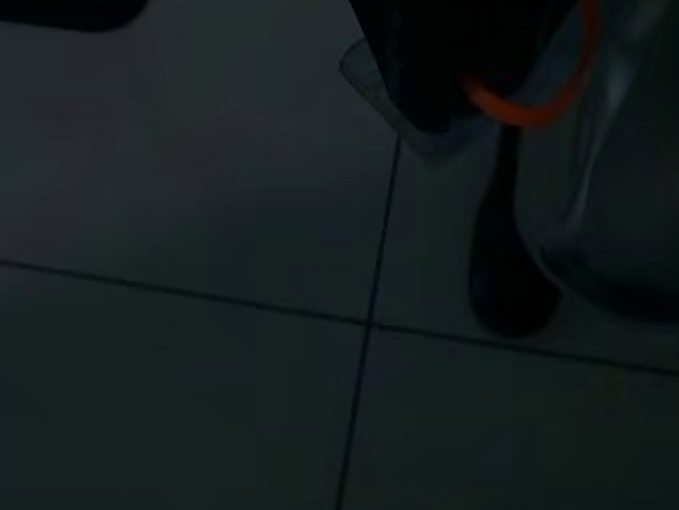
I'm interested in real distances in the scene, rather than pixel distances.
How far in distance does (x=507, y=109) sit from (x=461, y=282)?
0.495 metres

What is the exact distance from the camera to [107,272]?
610 mm

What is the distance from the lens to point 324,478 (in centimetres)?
57.4

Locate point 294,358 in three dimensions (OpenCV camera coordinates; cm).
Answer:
(-3.3, 7.4, 58.1)

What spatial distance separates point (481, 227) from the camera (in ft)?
1.878

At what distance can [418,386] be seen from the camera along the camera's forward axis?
570 mm

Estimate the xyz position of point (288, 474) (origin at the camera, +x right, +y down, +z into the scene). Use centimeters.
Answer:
(-3.6, 15.6, 57.6)

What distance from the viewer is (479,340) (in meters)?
0.571

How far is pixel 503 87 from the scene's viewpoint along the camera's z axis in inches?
3.43

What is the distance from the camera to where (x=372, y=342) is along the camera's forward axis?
577 millimetres

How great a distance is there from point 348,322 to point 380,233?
6.8 centimetres

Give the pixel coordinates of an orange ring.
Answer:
[535, 83]

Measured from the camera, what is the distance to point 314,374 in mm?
579
